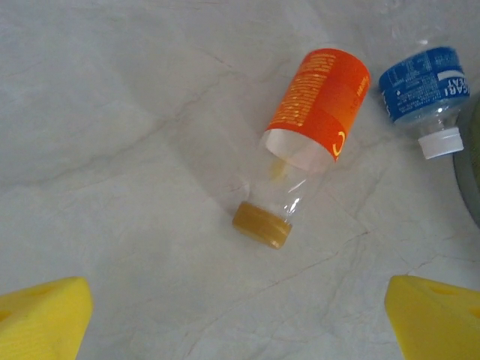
how wide would u say the orange label is
Answer: 2.1 inches.
Give me the depth of the orange label.
Answer: 8.1 inches.
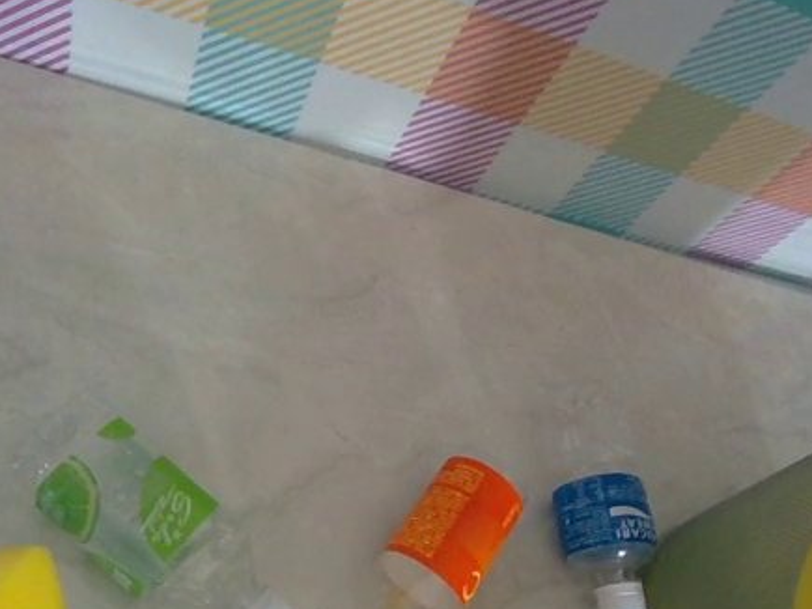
how wide would u say the red-and-yellow label located at 460,524 is
Answer: 2.2 inches.
Give me the depth of the close bottle located at 435,561.
Answer: 16.3 inches.
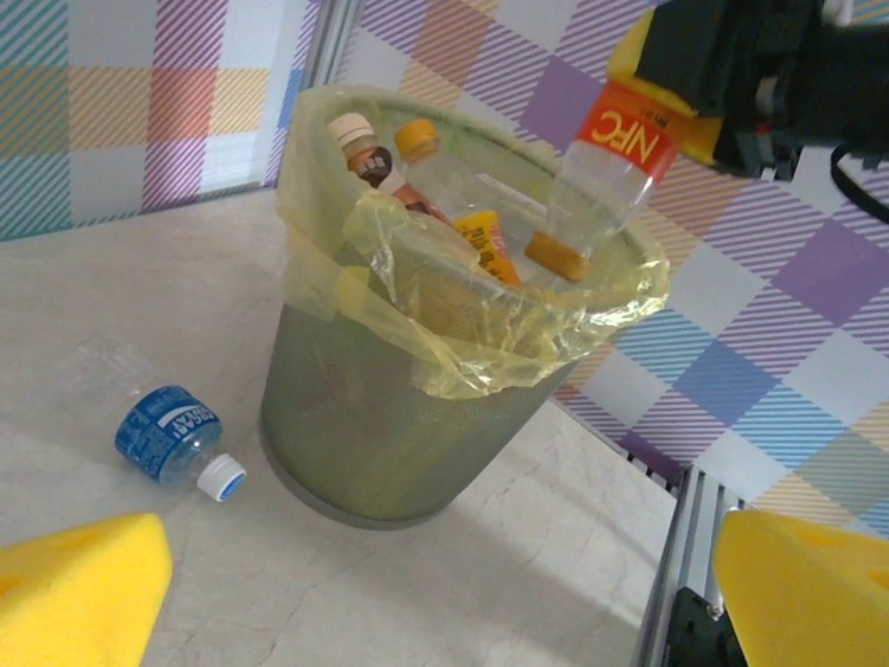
Give me the depth of the orange label located at 628,124.
Answer: 11.8 inches.
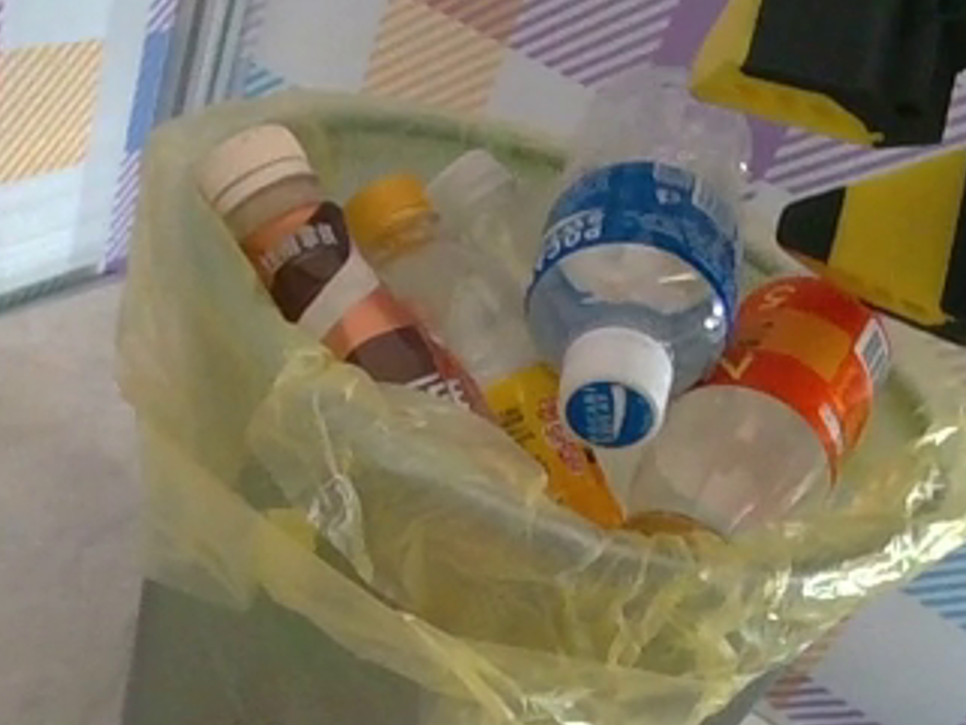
Give me the depth of the orange label located at 808,347.
Answer: 14.7 inches.
